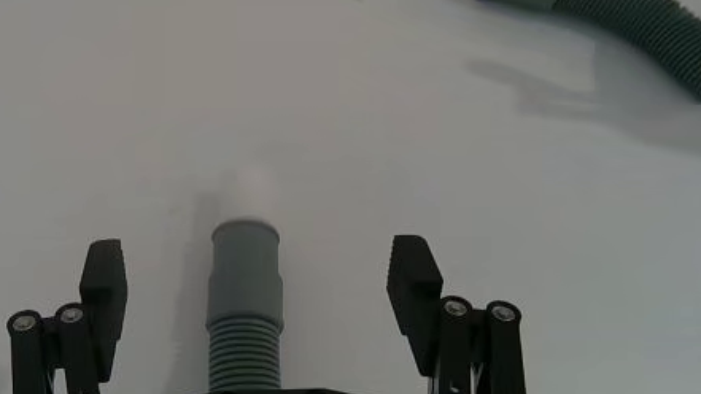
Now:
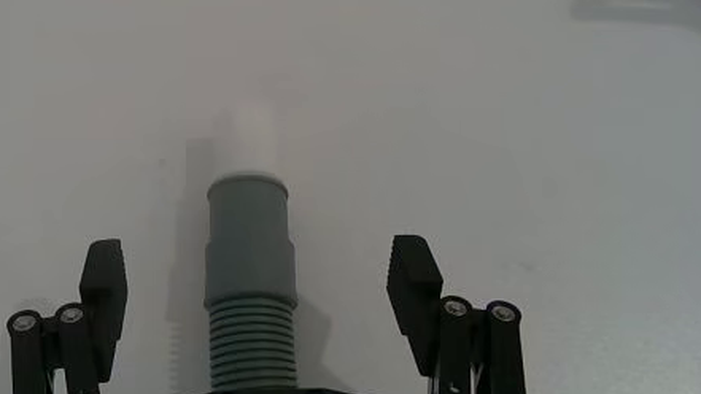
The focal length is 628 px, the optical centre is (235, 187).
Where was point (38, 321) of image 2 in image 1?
on the gripper
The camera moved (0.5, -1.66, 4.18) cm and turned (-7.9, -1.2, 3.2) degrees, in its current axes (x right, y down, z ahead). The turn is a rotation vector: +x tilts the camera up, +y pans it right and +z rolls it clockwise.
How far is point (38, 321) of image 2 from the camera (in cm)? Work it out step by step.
Match in image 1: it moves with the camera, so can't triangulate
Depth ≈ 14.5 cm
